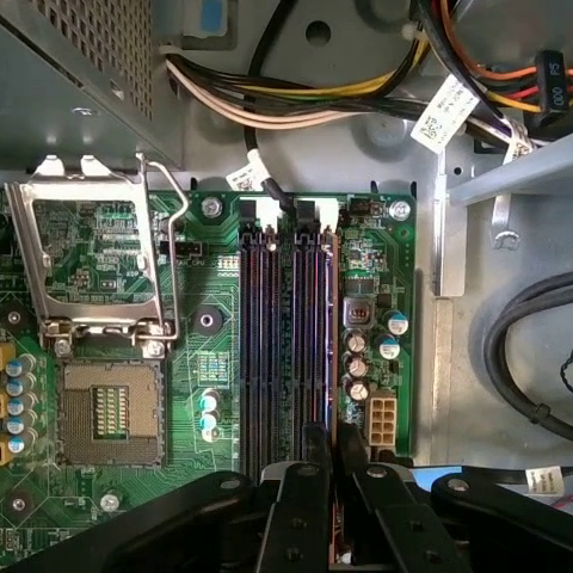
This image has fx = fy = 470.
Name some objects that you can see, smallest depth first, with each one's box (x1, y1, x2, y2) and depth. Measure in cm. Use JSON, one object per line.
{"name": "black cable", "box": [418, 0, 504, 123], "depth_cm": 13.5}
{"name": "metal bracket", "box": [491, 193, 520, 251], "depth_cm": 15.6}
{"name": "metal bracket", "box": [5, 154, 179, 359], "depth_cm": 17.9}
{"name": "black cable", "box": [244, 0, 297, 211], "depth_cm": 18.3}

